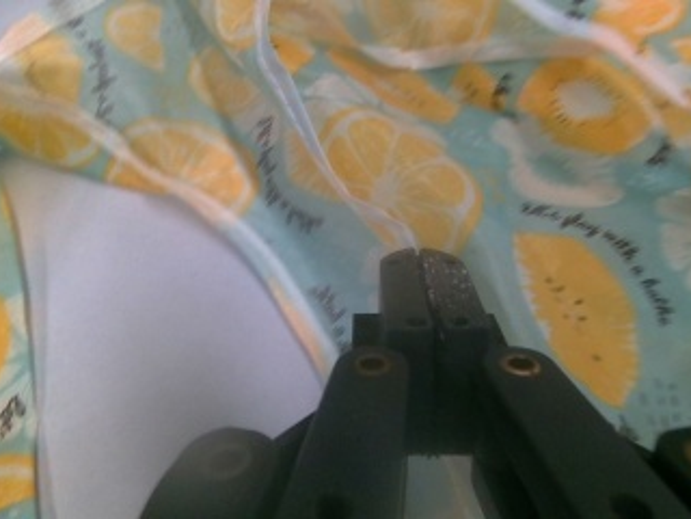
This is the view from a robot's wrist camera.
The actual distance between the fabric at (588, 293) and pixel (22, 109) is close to 0.178 meters.
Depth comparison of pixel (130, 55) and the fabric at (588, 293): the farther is pixel (130, 55).
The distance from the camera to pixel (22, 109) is 0.157 meters.
